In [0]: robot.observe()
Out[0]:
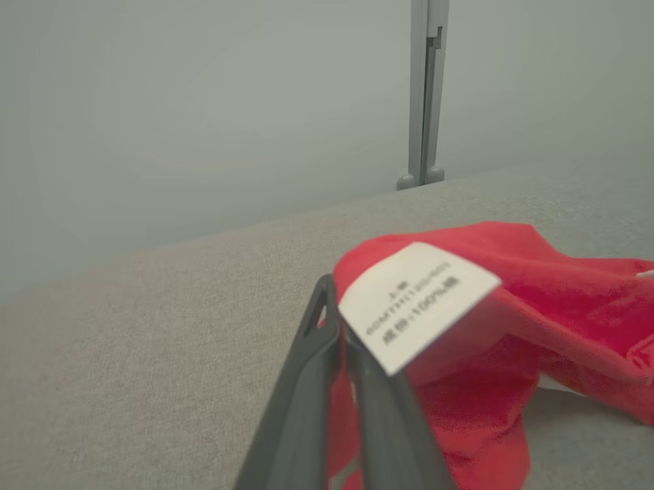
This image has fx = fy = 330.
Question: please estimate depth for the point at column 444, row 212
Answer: Roughly 36.1 cm from the viewpoint.

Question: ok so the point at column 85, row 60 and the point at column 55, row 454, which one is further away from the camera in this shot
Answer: The point at column 85, row 60 is further.

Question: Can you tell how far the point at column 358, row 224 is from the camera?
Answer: About 36.9 cm.

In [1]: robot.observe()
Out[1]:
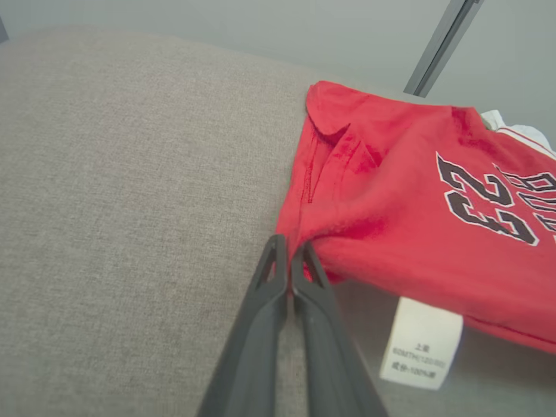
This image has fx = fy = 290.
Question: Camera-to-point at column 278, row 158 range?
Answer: That's 25.1 cm.

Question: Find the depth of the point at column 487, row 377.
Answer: 16.5 cm or so.

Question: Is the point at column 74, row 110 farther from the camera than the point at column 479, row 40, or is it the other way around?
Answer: Farther: the point at column 479, row 40

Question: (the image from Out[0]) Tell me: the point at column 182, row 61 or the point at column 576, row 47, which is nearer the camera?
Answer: Going with the point at column 182, row 61.

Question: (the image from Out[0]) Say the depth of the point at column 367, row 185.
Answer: Its depth is about 72.4 cm.

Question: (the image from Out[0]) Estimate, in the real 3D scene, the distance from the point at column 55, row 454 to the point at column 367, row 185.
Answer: It comes to 63.4 cm.

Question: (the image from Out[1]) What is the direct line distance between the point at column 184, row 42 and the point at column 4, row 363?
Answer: About 39.2 cm.

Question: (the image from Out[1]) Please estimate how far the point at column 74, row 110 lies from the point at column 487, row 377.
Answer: Just about 36.3 cm.

